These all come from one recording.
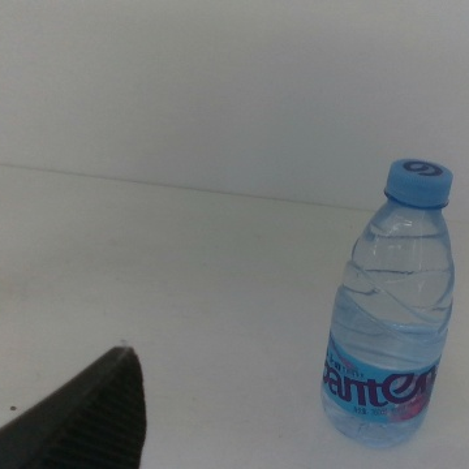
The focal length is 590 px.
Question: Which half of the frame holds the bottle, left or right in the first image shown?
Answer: right

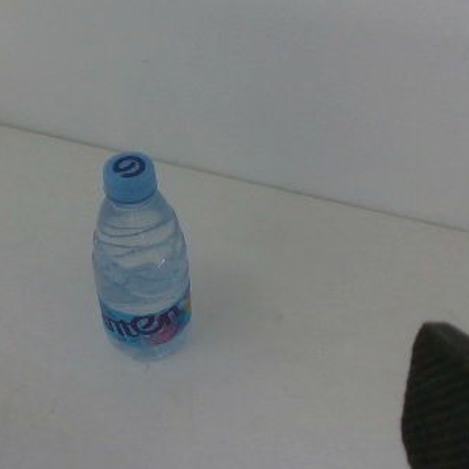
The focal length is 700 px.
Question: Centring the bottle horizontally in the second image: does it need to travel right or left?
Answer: right

